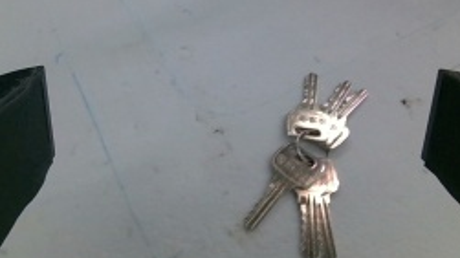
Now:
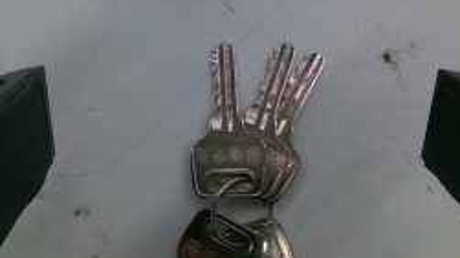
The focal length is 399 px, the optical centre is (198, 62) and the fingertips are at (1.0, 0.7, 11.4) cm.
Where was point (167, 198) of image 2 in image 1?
[269, 136]
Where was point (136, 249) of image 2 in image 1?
[246, 157]
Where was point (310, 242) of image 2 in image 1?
[349, 179]
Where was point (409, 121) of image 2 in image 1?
[414, 135]
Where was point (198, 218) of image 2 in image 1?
[286, 146]
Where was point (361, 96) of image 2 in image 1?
[387, 116]
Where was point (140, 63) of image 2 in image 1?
[265, 72]
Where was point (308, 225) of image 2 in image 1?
[349, 170]
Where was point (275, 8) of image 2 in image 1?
[342, 66]
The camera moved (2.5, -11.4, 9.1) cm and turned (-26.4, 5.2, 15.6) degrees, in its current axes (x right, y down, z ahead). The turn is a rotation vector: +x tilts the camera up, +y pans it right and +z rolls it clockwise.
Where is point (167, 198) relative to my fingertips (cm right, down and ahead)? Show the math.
In image 1: (269, 136)
Lens distortion: small
With the camera's turn undone = (269, 136) rotated by (26.4, -5.2, -15.6) degrees = (225, -67)
Disparity in y = -67 - 198 = -265 px
Pixels from centre = -67 - 62 = -129 px
Depth = (focal length · move down - pixels from centre · move ahead) / disparity = (399 · (-11.4) - (-129) · 9.1) / (-265) = (-4548.6 - (-1173.9)) / (-265) = -3374.7 / (-265) = 12.7 cm
Right of the camera = (x - centre x) · depth / focal length = (167 - 198) · 12.7 / 399 = -1.0 cm
Down from the camera = (y - centre y) · depth / focal length = (198 - 62) · 12.7 / 399 = 4.3 cm
Offset = (right, down, depth) - fingertips = (-1.0, 4.3, 12.7) - (1.0, 0.7, 11.4) = (-2.0, 3.6, 1.3) cm
If I closed now, would that point be between the fingertips? no
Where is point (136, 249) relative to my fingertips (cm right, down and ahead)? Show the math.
In image 1: (246, 157)
Lens distortion: small
With the camera's turn undone = (246, 157) rotated by (26.4, -5.2, -15.6) degrees = (208, -40)
Disparity in y = -40 - 249 = -289 px
Pixels from centre = -40 - 62 = -102 px
Depth = (focal length · move down - pixels from centre · move ahead) / disparity = (399 · (-11.4) - (-102) · 9.1) / (-289) = (-4548.6 - (-928.2)) / (-289) = -3620.4 / (-289) = 12.5 cm
Right of the camera = (x - centre x) · depth / focal length = (136 - 198) · 12.5 / 399 = -1.9 cm
Down from the camera = (y - centre y) · depth / focal length = (249 - 62) · 12.5 / 399 = 5.9 cm
Offset = (right, down, depth) - fingertips = (-1.9, 5.9, 12.5) - (1.0, 0.7, 11.4) = (-2.9, 5.2, 1.1) cm
If I closed now, would that point be between the fingertips? no
